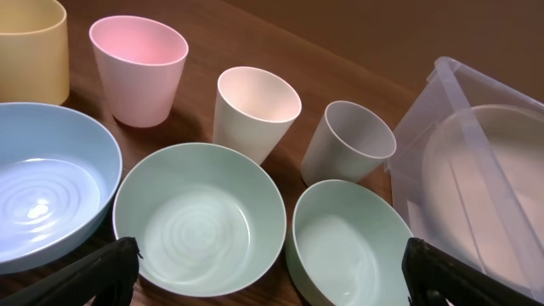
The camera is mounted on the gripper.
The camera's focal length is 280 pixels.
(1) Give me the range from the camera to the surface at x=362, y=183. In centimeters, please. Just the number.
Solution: 33.8
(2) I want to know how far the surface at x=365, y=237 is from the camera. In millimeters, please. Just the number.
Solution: 273
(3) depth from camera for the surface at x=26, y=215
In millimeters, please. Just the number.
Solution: 192
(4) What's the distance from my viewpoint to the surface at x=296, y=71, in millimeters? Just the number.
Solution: 467
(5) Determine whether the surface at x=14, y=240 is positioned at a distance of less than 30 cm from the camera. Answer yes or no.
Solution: Yes
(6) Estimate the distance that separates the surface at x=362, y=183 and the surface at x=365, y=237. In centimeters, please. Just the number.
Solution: 8.2
